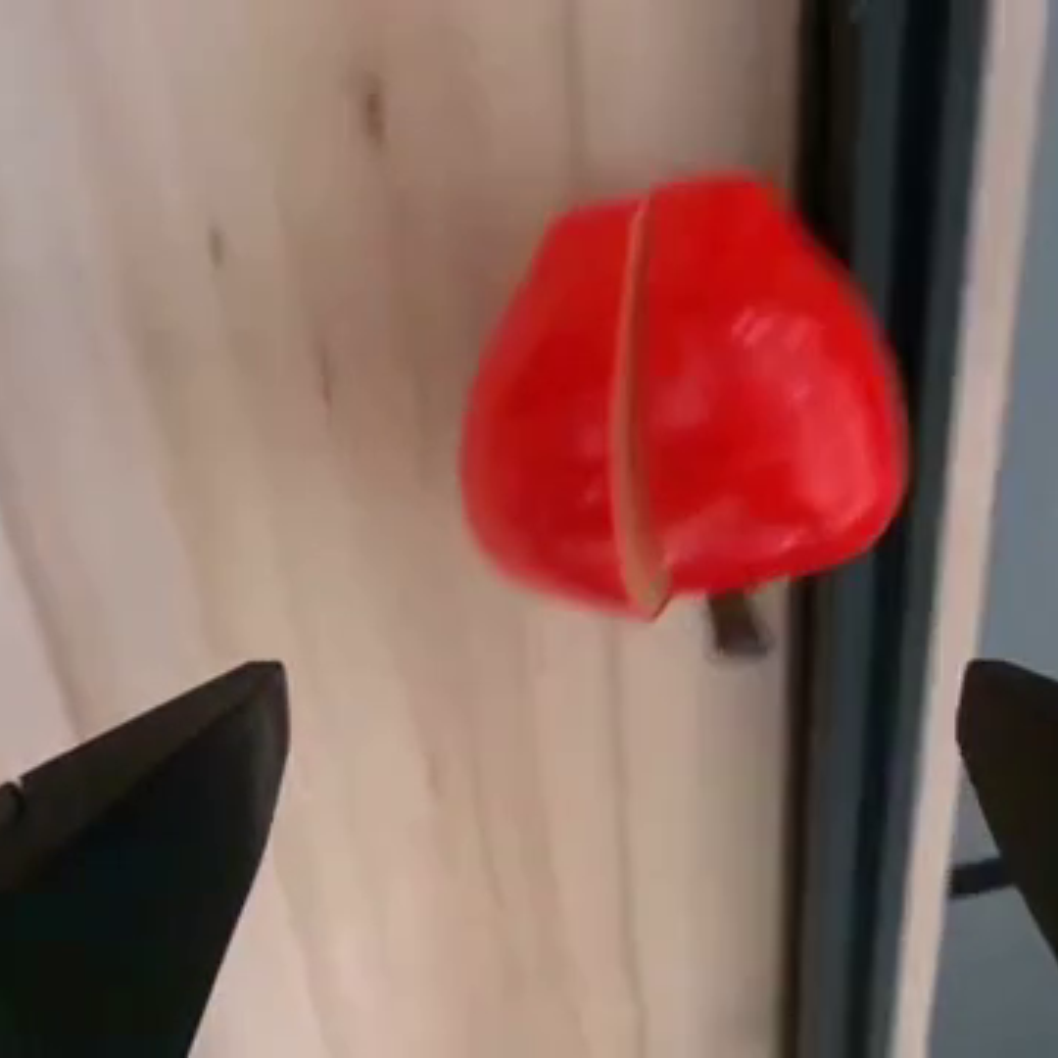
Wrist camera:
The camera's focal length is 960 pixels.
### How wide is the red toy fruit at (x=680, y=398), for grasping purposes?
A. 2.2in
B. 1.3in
A

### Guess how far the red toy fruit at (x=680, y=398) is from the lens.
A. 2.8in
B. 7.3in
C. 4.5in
C

